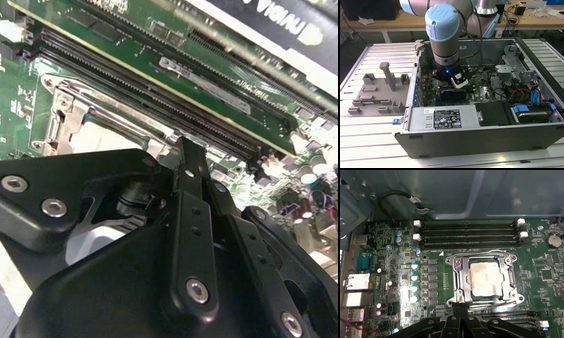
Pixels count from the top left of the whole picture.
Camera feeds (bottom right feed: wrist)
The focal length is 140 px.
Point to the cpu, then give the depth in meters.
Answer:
(485, 279), 0.182 meters

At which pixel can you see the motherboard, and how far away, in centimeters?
(403, 275), 18.4 centimeters

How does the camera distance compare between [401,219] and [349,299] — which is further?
[401,219]

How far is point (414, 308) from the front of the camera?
175mm

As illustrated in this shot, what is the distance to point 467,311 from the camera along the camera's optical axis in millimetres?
136

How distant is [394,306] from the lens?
17.3 centimetres

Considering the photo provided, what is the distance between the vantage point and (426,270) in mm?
187

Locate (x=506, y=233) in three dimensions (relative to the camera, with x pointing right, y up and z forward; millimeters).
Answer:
(82, 33, 207)

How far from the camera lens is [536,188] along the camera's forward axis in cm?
15.9

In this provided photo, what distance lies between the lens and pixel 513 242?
0.668 ft

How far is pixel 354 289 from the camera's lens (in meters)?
0.150

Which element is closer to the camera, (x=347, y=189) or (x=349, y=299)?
(x=347, y=189)

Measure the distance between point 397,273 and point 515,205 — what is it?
0.185 meters

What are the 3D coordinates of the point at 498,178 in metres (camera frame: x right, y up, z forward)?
(0.048, 0.080, 0.142)

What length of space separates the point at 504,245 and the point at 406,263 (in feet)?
0.464

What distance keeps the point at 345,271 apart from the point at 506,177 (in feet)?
0.658

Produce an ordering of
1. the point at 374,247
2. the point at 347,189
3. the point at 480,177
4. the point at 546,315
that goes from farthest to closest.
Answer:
the point at 374,247
the point at 546,315
the point at 480,177
the point at 347,189

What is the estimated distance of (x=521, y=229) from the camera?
19.6 centimetres

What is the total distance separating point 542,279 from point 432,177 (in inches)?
7.69
